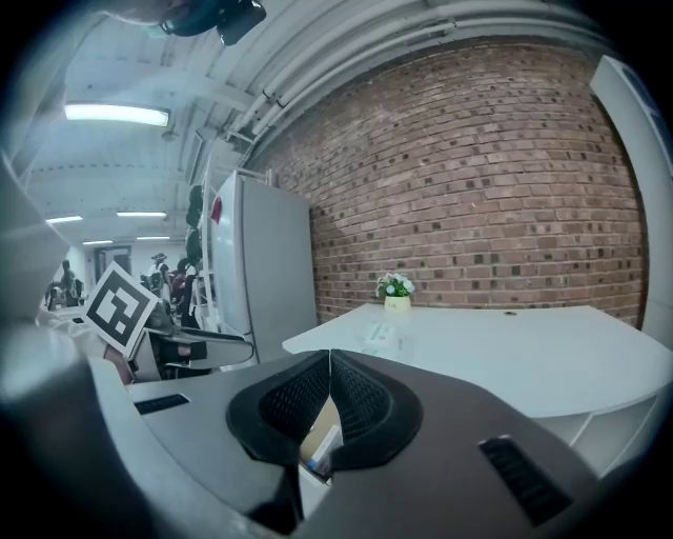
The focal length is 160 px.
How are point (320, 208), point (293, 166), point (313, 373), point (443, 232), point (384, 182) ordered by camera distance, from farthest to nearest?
point (293, 166) > point (320, 208) > point (384, 182) > point (443, 232) > point (313, 373)

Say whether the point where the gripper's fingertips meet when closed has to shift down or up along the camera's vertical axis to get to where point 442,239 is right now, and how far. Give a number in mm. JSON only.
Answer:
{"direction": "up", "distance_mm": 197}

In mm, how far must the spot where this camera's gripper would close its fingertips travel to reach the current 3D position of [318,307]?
1124

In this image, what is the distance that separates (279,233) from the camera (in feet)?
2.911

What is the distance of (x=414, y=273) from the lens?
76.8cm

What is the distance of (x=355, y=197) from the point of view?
36.72 inches

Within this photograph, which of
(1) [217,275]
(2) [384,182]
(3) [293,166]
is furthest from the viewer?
(3) [293,166]

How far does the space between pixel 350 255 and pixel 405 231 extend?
36.0 cm

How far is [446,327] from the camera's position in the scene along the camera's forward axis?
0.480 m

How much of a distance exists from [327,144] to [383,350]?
1329 millimetres

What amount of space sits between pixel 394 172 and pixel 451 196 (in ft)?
1.087

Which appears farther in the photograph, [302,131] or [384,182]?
[302,131]

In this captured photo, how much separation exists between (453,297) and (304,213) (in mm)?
1024

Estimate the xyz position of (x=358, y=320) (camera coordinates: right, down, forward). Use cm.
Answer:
(9.8, 22.3, 66.9)

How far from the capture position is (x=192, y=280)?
1273mm

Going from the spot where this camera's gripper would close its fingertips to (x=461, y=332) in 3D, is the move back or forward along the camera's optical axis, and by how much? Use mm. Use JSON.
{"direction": "forward", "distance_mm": 319}

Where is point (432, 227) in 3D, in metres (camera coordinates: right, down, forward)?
(0.477, -0.204, 0.697)

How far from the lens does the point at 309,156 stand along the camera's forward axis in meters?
1.132

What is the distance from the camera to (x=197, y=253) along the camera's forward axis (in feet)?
3.594

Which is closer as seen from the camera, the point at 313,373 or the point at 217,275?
the point at 313,373

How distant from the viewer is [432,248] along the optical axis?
70.6 centimetres

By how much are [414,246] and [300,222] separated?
2.357 ft

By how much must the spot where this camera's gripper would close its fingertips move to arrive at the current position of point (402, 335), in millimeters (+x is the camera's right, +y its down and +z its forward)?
(194, 132, 301)

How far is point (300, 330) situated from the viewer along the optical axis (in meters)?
0.988

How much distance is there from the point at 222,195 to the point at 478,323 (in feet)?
4.493

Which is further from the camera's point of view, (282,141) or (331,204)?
(282,141)

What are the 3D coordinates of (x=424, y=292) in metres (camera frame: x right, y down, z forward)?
(0.451, 0.116, 0.743)
